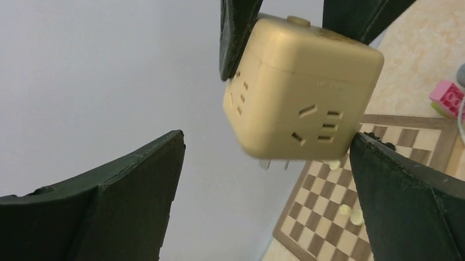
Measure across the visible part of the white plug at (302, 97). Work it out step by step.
True size ≈ 6.1 cm
Edges: (236, 70), (359, 121)
Size in the image = √((359 - 236)² + (121 - 70)²) = 133 px
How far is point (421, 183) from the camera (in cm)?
8.1
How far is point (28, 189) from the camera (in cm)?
46.5
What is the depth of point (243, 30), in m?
0.125
